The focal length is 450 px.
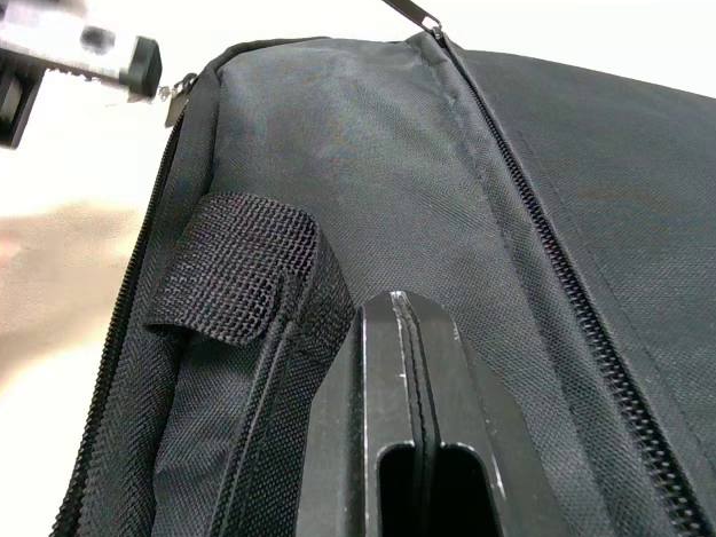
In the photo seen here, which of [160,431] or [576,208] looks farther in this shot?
[576,208]

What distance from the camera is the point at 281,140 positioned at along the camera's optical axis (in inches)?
5.25

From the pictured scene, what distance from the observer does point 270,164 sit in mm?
127

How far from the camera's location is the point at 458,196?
12.0 cm

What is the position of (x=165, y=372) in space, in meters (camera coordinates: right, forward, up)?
(-0.039, 0.089, -0.021)

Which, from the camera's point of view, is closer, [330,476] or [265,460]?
[330,476]

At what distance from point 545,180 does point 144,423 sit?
0.110 metres

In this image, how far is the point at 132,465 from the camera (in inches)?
3.10

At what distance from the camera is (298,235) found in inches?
3.85

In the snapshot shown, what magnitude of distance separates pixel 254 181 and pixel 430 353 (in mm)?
78

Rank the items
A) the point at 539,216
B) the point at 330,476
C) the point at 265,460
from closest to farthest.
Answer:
the point at 330,476 < the point at 265,460 < the point at 539,216

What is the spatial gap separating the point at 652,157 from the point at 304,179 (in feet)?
0.361

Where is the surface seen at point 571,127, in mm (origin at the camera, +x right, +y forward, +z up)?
(69, 143, 45)

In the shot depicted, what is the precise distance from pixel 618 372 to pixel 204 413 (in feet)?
0.258

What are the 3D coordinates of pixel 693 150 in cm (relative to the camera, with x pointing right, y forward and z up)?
(11.1, 14.6, 3.9)

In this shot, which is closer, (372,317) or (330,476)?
(330,476)

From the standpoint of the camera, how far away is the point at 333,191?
12.1 centimetres

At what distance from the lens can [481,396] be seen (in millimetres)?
63

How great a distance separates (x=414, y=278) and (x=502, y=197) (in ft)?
0.114

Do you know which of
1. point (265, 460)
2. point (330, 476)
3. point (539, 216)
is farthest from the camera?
point (539, 216)

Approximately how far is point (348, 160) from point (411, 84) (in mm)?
49

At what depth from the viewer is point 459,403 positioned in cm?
6.1

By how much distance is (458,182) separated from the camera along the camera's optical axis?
123 millimetres
